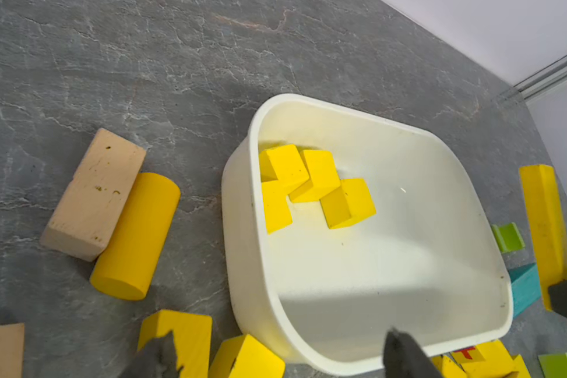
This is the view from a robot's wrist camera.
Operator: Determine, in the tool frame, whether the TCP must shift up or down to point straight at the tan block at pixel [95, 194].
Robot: Down
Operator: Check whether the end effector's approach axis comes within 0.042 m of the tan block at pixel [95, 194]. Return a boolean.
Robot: False
